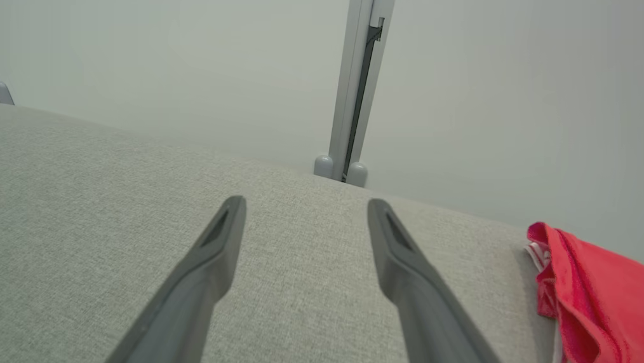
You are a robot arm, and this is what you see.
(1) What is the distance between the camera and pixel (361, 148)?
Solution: Roughly 23.7in from the viewpoint.
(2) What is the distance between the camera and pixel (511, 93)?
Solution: Roughly 18.9in from the viewpoint.
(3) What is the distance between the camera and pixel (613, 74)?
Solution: Roughly 16.9in from the viewpoint.
